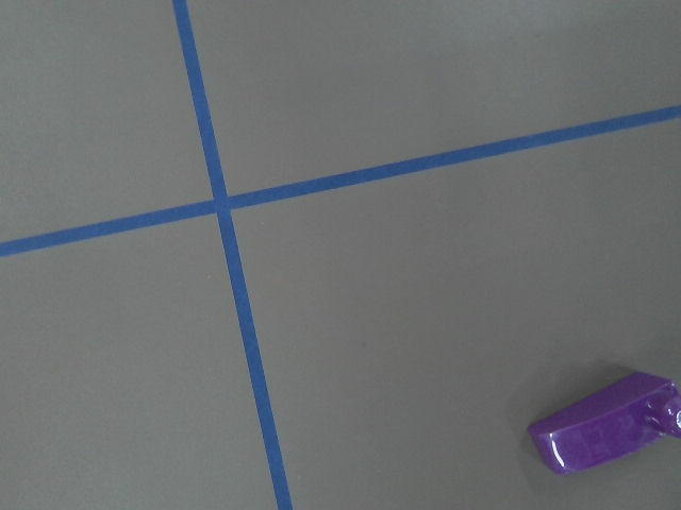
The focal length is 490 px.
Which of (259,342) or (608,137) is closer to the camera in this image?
(259,342)

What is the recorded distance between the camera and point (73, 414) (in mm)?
340

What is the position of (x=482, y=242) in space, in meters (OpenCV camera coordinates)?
(0.104, -0.011, 0.363)

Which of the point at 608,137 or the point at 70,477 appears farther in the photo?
the point at 608,137

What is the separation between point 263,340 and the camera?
350mm

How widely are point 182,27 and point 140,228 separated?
15.0 centimetres

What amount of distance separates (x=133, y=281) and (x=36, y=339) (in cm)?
7.7

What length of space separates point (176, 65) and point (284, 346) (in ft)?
0.71

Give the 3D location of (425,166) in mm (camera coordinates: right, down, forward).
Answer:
(62, -67, 364)

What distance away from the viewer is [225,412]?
0.34 m

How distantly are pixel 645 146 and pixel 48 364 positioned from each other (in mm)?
462

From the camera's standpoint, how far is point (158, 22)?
0.36 m

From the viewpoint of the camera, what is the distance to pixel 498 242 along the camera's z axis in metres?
0.36

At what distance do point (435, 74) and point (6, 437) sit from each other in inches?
15.64

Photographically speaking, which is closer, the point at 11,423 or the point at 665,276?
the point at 11,423

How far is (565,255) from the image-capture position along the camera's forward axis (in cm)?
36.5

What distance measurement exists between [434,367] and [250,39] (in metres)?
0.27

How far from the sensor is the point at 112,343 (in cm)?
34.4

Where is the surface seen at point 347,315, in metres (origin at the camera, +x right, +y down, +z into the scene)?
(0.005, 0.041, 0.354)

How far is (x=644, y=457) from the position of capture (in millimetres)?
363

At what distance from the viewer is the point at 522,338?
0.36 meters
